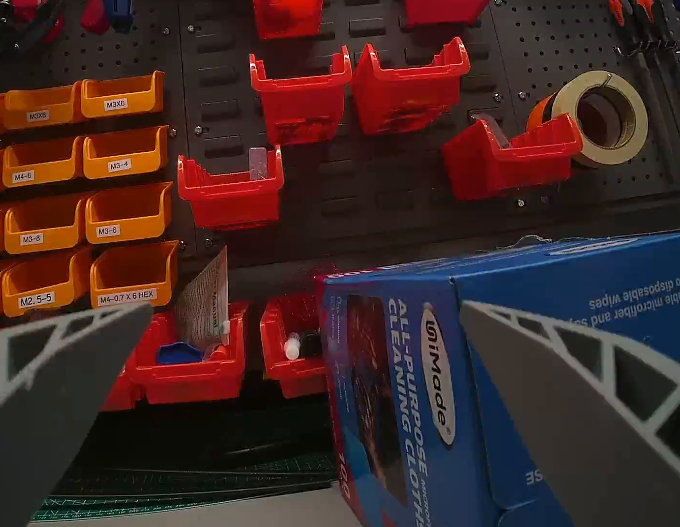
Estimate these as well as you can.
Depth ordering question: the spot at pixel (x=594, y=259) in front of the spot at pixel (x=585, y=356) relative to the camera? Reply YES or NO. NO
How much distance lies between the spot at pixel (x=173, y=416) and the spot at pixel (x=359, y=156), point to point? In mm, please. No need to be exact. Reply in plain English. Looks like 387 mm.
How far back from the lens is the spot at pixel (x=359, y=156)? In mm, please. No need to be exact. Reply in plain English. I'd say 621 mm.
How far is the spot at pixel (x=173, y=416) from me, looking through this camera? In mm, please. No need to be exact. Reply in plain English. I'd estimate 511 mm.
